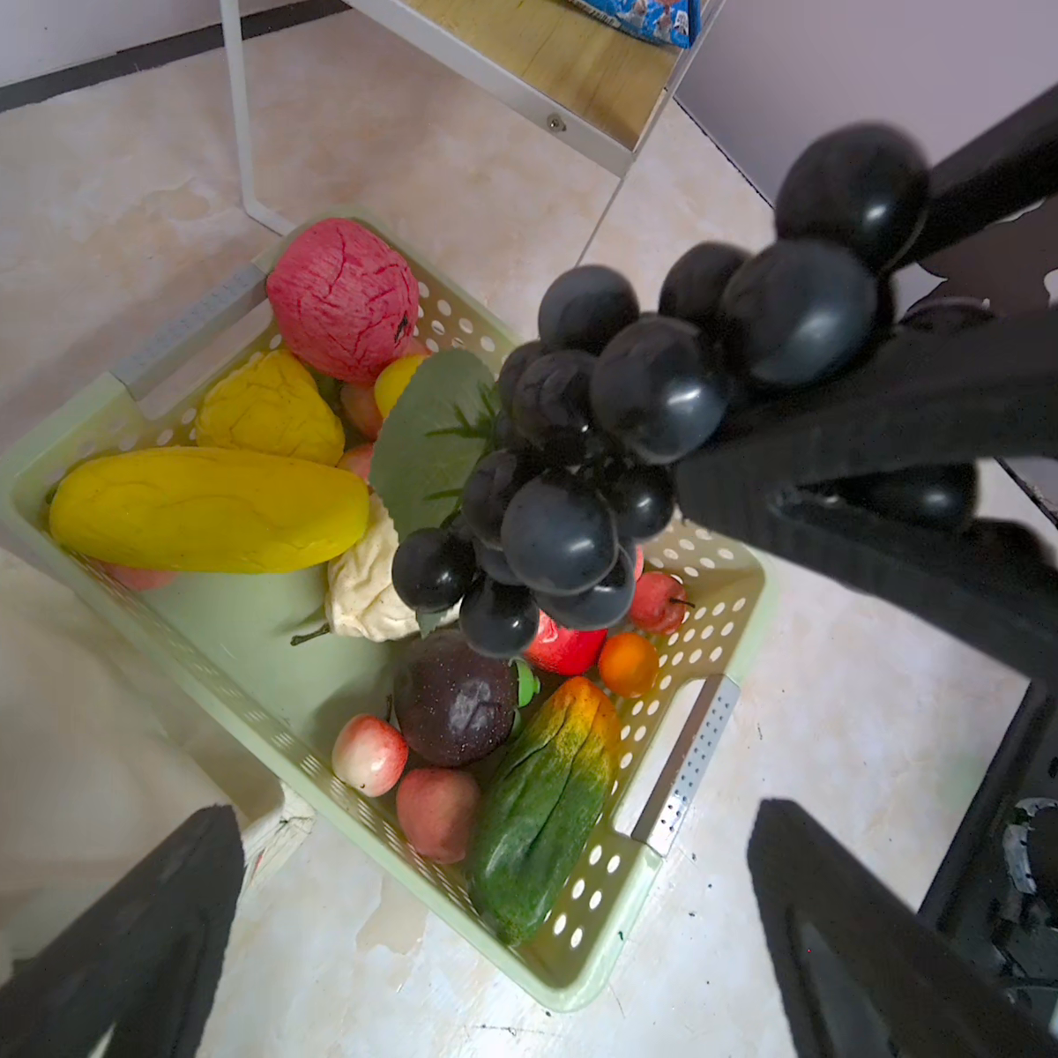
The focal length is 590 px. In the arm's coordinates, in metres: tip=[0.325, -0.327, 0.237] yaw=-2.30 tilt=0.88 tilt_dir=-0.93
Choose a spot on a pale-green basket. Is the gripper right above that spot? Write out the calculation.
Pale-green basket: pixel (213, 626)
Where the gripper would land: (382, 794)
Error right in the picture ≈ -0.087 m
Error up in the picture ≈ 0.073 m
Picture right, in the arm's axes = (cos(yaw), sin(yaw)) = (cos(-2.30), sin(-2.30)) = (-0.666, -0.746)
Picture up, in the arm's axes = (-sin(yaw), cos(yaw)) = (0.746, -0.666)
Move = error right × picture right + error up × picture up = -0.087 × (-0.666, -0.746) + 0.073 × (0.746, -0.666) = (0.112, 0.016) m
Goal = tip + move = (0.325, -0.327) + (0.112, 0.016) = (0.437, -0.311) m
Length of the move = √(0.112² + 0.016²) = 0.113 m
Lined up (within 0.02 m)? 0.113 ≥ 0.02, so no
